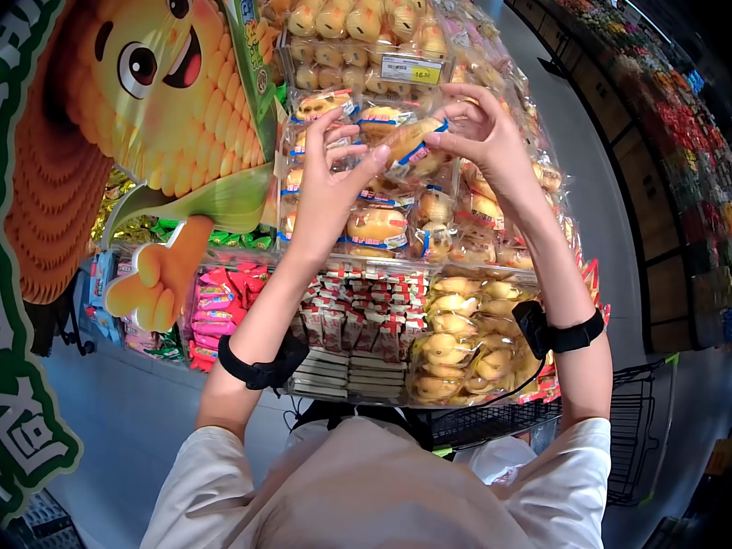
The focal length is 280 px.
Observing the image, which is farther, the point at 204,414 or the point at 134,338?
the point at 134,338

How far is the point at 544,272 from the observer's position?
21.8 centimetres

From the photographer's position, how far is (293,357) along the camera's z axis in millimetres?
309

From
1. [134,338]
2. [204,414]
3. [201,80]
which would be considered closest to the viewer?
[201,80]

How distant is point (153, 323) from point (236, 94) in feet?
0.669

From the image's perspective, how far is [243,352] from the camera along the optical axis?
247mm

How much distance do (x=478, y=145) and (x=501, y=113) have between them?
0.042 metres

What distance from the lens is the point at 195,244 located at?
18.3 cm

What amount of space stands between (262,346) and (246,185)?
0.164m

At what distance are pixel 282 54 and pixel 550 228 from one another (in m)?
0.383

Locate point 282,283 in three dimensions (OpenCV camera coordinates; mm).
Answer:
(-71, 7, 234)

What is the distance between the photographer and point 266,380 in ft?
0.873

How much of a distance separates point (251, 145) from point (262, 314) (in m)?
0.175

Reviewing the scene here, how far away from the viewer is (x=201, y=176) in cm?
17.7

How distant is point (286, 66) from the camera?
305mm

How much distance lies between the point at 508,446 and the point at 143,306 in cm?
83.2

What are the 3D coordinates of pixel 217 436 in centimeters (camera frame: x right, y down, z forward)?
(-14.4, 16.1, 21.6)

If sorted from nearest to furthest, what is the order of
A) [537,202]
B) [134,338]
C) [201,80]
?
1. [201,80]
2. [537,202]
3. [134,338]

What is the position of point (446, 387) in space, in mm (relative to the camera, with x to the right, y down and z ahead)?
(146, 200, 460)

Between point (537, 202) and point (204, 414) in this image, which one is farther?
point (204, 414)

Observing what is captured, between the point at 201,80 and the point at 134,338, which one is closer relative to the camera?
the point at 201,80

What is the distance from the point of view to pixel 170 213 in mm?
147

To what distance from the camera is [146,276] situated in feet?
0.420
